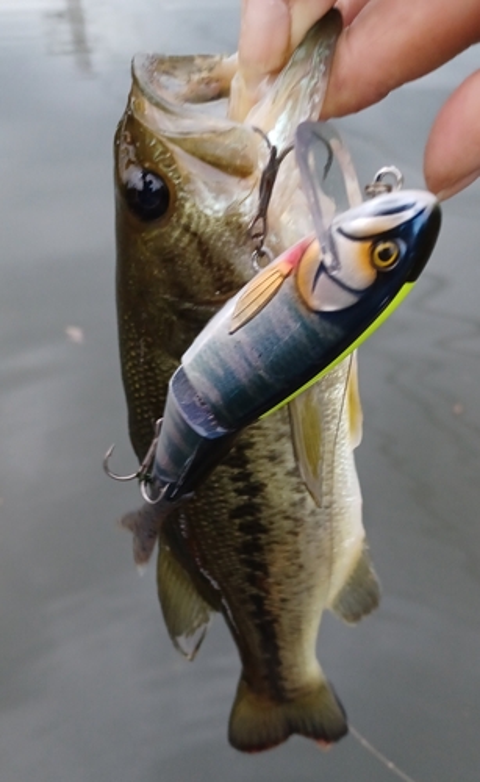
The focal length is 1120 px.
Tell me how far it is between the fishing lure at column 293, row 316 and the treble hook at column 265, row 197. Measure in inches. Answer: 2.2 in
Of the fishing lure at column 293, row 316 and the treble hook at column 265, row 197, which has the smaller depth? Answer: The fishing lure
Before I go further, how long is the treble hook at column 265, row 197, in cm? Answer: 3.3 cm
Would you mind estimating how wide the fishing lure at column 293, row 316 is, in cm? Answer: 2.5 cm
